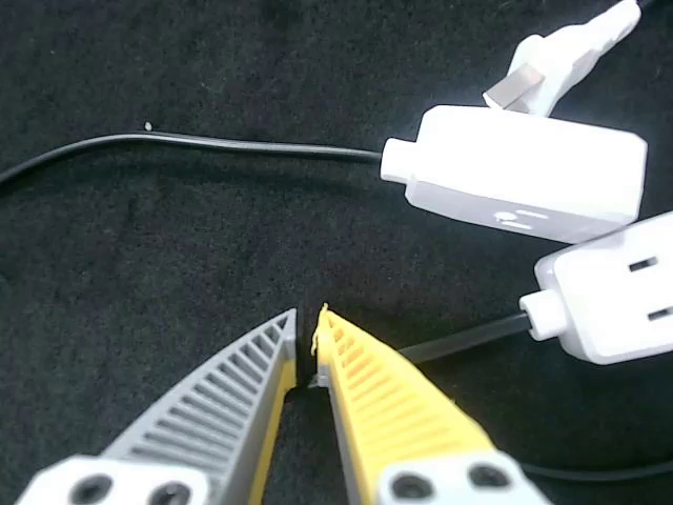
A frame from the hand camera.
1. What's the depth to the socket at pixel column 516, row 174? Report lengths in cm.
In camera coordinates, the socket at pixel column 516, row 174 has a depth of 10.7 cm.
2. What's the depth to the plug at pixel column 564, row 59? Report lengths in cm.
In camera coordinates, the plug at pixel column 564, row 59 has a depth of 11.6 cm.
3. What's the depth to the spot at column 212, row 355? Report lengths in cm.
In camera coordinates, the spot at column 212, row 355 has a depth of 13.2 cm.
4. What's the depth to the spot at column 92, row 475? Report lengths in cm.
In camera coordinates, the spot at column 92, row 475 has a depth of 7.0 cm.
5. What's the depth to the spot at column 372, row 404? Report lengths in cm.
In camera coordinates, the spot at column 372, row 404 has a depth of 9.2 cm.
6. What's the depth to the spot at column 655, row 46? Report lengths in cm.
In camera coordinates, the spot at column 655, row 46 has a depth of 13.3 cm.
